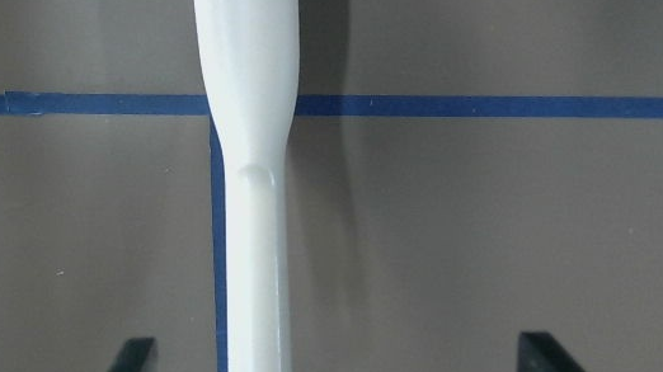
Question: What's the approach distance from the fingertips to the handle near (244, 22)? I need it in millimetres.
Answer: 61

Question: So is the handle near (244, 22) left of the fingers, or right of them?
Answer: left

